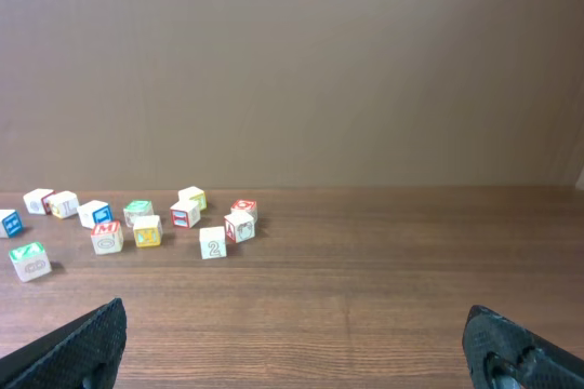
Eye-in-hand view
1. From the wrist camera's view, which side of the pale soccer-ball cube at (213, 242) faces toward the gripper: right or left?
right
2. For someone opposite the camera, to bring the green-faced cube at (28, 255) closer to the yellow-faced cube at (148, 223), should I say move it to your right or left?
left
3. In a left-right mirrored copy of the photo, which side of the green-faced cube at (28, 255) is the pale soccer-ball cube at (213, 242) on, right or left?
left
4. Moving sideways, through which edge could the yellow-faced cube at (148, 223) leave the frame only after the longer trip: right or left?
right
